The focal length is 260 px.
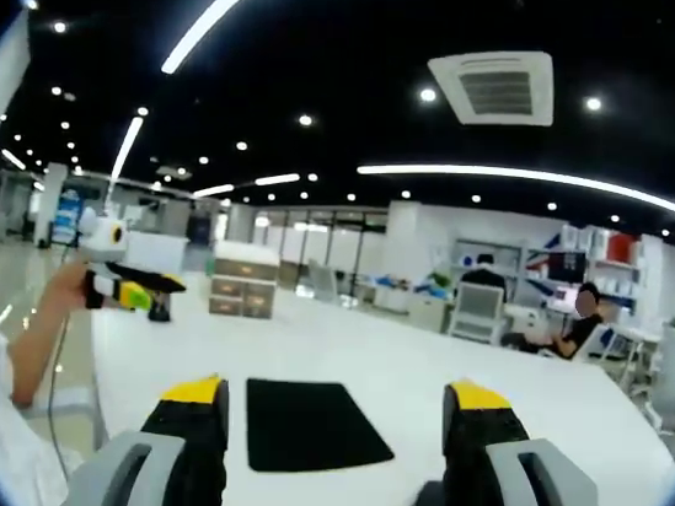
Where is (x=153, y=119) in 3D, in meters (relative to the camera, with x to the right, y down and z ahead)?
(-3.117, -2.300, 3.158)

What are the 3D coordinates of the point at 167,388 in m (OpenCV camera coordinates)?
(-0.293, 0.229, 0.332)

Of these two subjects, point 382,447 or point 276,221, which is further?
point 276,221

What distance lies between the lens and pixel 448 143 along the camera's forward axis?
3082mm

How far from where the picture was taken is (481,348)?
87.4 centimetres

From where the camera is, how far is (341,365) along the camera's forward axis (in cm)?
60.9

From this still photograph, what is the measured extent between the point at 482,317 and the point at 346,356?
1.924 meters

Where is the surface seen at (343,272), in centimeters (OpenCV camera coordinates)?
(13.6, 42.8, 583.4)

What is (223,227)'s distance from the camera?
18.479 ft

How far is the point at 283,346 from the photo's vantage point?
26.11 inches

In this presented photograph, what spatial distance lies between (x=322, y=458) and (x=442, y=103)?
9.864 feet

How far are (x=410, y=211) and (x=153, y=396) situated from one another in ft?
18.525

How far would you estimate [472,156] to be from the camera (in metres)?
3.232

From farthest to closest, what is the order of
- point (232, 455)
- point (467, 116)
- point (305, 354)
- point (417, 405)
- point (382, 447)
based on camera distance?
point (467, 116)
point (305, 354)
point (417, 405)
point (382, 447)
point (232, 455)

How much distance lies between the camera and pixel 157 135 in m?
3.731

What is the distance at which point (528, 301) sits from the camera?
3748 mm

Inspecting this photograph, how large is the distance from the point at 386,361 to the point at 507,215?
5054 mm

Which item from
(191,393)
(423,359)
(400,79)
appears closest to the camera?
(191,393)

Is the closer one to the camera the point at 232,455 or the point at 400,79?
the point at 232,455

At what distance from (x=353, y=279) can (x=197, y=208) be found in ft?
13.796

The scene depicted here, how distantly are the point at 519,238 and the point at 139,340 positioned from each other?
5.482m

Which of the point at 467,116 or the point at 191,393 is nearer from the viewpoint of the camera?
the point at 191,393

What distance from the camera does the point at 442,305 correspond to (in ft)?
8.462
